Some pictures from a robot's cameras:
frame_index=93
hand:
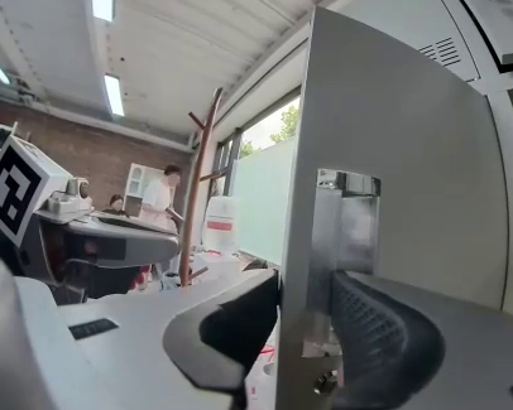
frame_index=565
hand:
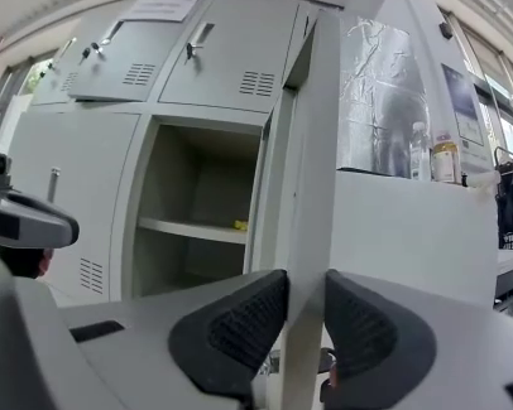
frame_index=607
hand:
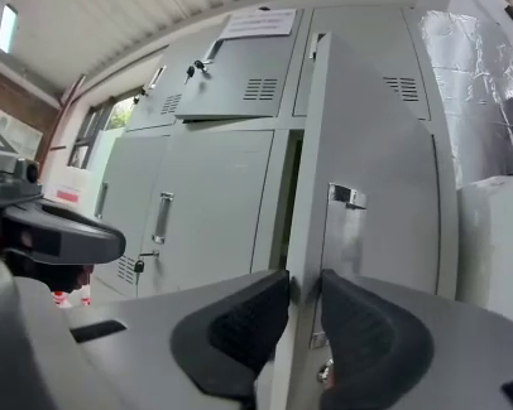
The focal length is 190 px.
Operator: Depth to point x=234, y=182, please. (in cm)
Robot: That's 36.3 cm.
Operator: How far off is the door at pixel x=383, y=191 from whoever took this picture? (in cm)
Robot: Estimated at 13.2 cm.
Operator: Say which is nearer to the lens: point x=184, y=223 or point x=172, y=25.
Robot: That's point x=184, y=223.
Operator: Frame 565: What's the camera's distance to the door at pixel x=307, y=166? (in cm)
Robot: The camera is 10.3 cm from the door at pixel x=307, y=166.
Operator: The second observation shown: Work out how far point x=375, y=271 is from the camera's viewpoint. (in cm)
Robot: 25.2 cm from the camera.
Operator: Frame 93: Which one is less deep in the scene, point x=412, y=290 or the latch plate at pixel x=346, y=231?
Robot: Closer: point x=412, y=290
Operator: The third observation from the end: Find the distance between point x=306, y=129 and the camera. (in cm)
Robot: It's about 10.3 cm away.
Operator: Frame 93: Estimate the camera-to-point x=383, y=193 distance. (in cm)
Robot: Around 10.1 cm.
